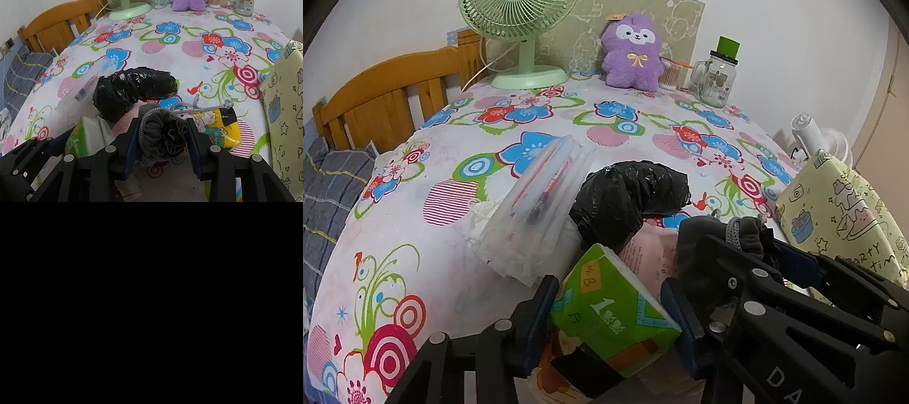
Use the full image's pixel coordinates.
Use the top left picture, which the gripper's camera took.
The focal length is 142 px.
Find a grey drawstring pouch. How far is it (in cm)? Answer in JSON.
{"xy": [163, 135], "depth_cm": 9.7}
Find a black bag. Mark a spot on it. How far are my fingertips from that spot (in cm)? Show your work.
Where the fingertips would meet: at (163, 125), depth ≈ 12.9 cm
Black bag: at (133, 87), depth ≈ 16.5 cm
Ahead = object depth - fingertip depth = 16.5 - 12.9 = 3.6 cm
Right of the fingertips ≈ -3.5 cm
Down from the fingertips ≈ -3.5 cm
Total distance = √(ahead² + right² + down²) = √(3.6² + (-3.5)² + (-3.5)²) = 6.1 cm
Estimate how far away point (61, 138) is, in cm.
11.4
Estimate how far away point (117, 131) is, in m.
0.155
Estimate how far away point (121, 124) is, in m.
0.161
